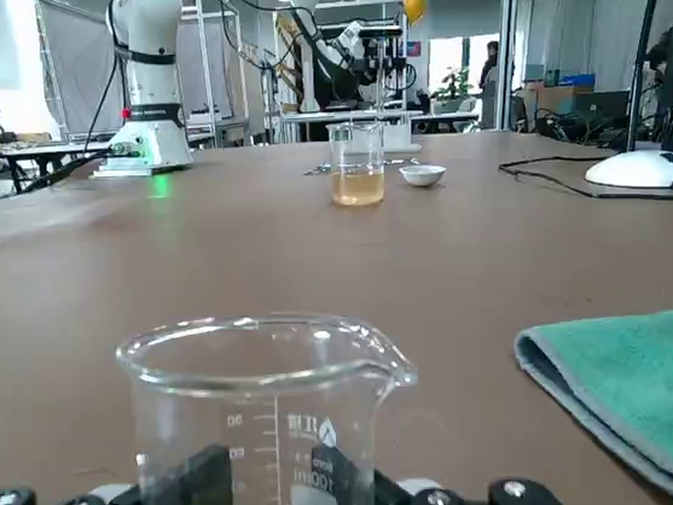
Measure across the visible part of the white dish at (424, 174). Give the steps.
True size ≈ 5.6 cm
Opposite edges: (402, 175), (441, 175)
Size in the image = 441 - 402 = 39 px
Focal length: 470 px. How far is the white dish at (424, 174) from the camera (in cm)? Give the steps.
Depth = focal length × true size / size in the image = 470 × 5.6 / 39 = 67.5 cm
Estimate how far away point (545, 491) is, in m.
0.103
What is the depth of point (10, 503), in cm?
9.7
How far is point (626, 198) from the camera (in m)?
0.551
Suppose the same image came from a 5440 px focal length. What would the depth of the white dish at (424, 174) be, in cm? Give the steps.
Depth = focal length × true size / size in the image = 5440 × 5.6 / 39 = 781.1 cm
